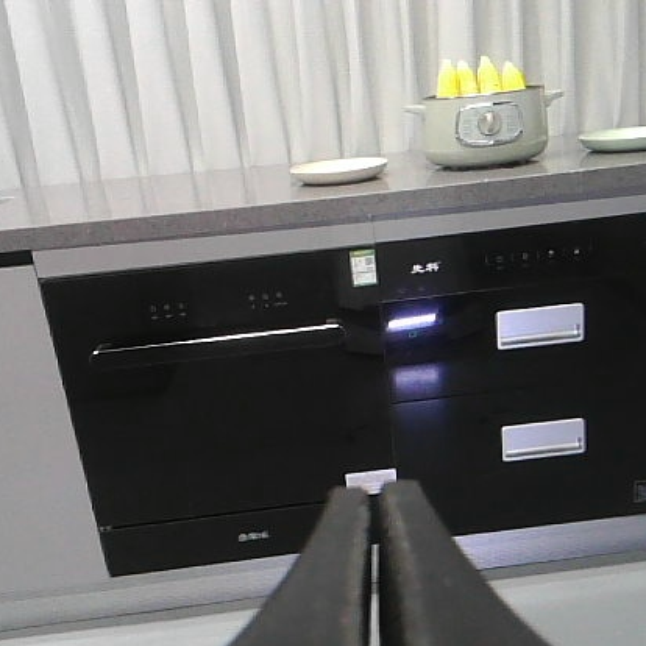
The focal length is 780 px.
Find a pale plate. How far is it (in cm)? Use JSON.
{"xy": [339, 169], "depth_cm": 157.3}
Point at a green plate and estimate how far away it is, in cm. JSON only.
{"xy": [631, 138], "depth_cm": 147.0}
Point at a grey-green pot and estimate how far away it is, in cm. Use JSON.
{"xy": [482, 131], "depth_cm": 140.8}
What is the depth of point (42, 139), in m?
1.876
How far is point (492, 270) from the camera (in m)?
1.400
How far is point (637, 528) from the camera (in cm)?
162.1
